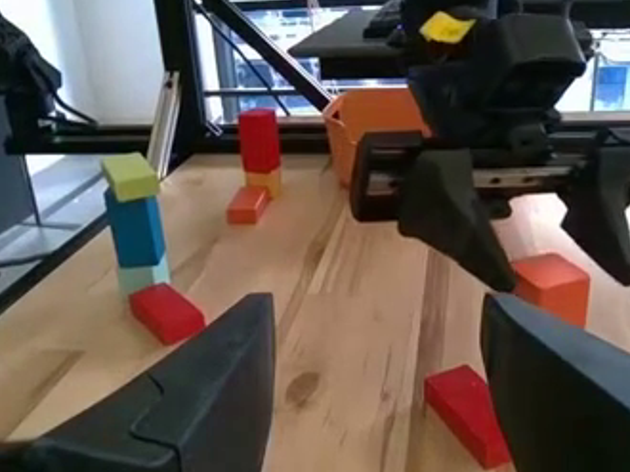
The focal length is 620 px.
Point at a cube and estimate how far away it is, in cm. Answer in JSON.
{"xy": [550, 287], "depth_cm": 29.7}
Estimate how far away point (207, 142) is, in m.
0.812
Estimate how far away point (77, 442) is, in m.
0.059
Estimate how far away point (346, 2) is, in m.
3.215
